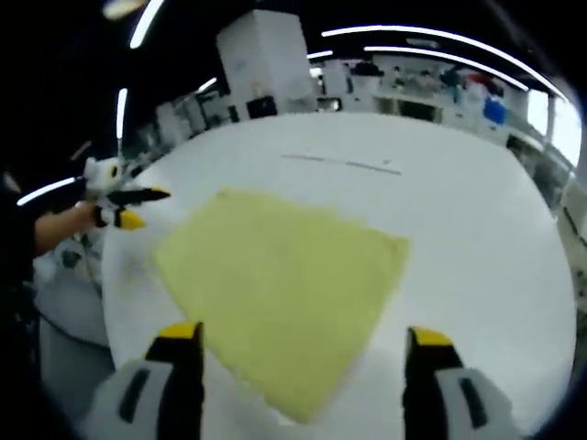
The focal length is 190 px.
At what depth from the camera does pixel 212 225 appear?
0.307 meters

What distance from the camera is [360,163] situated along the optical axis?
1.221 feet

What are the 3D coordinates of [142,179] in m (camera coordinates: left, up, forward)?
(1.033, 0.385, 0.904)

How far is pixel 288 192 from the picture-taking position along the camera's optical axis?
1.106ft

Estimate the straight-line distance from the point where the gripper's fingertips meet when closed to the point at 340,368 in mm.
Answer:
56

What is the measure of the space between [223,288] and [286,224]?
12.1 cm

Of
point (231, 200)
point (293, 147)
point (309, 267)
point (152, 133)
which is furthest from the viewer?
point (152, 133)

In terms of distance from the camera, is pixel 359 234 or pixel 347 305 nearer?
pixel 347 305

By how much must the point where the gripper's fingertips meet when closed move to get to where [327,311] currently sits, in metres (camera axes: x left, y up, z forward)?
(-0.014, -0.012, 0.041)

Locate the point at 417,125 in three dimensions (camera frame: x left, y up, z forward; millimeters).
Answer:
(-473, 458, 579)

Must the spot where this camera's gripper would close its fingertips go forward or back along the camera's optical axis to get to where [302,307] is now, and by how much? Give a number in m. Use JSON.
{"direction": "forward", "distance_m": 0.050}

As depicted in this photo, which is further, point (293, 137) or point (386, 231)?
point (293, 137)

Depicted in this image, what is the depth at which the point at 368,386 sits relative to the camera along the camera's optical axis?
11.5 centimetres

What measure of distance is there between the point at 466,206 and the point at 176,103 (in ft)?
21.367

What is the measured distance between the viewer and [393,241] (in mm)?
213

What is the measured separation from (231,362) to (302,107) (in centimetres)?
310.9

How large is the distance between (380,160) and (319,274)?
308mm

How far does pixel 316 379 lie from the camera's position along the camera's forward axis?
0.126 meters

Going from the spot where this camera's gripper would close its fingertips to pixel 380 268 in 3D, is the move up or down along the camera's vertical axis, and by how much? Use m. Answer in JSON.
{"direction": "up", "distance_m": 0.024}

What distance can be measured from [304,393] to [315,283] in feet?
0.357

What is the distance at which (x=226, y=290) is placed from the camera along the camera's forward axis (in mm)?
209

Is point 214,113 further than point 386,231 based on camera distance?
Yes

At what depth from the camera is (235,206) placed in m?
0.334

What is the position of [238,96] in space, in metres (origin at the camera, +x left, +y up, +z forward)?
(0.969, 2.215, 2.315)

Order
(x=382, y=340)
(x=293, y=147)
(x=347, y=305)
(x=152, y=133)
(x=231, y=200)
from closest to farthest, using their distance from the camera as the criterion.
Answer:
1. (x=382, y=340)
2. (x=347, y=305)
3. (x=231, y=200)
4. (x=293, y=147)
5. (x=152, y=133)

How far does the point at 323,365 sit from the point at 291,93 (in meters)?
3.005

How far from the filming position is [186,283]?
0.741 ft
